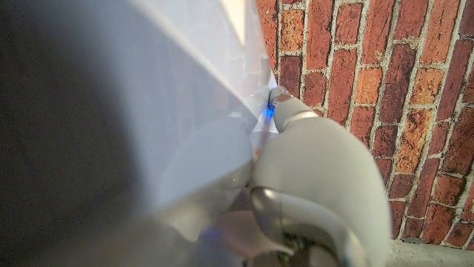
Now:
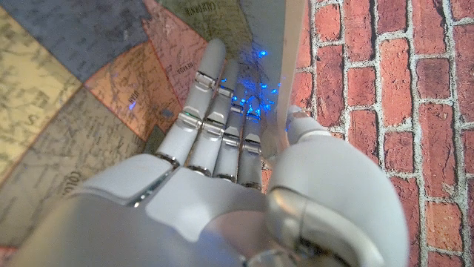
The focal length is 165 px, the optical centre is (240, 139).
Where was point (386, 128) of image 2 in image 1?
[341, 1]
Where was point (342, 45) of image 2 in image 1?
out of view
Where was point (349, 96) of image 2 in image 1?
out of view
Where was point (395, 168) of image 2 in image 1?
[343, 41]
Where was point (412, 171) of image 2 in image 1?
[355, 42]
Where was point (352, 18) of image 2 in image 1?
out of view
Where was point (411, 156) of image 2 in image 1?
[357, 28]
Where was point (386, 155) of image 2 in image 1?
[338, 29]
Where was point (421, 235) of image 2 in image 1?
[352, 95]
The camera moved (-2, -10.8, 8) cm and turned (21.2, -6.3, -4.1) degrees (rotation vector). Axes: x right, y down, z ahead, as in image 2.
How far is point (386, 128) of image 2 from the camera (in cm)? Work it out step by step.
In image 1: (341, 1)
Lens distortion: small, but non-square pixels can throw off triangulation
Estimated depth ≈ 36.9 cm
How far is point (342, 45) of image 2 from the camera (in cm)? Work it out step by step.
In image 1: out of view, so can't triangulate
Estimated depth ≈ 40.2 cm
